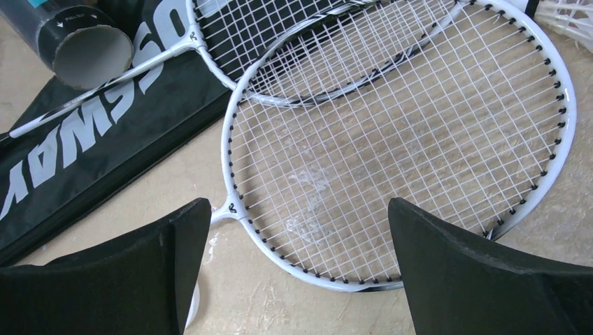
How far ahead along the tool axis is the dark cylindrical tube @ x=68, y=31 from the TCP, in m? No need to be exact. 0.15
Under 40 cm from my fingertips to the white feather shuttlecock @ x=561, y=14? Yes.
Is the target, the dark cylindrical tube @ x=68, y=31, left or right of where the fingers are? left
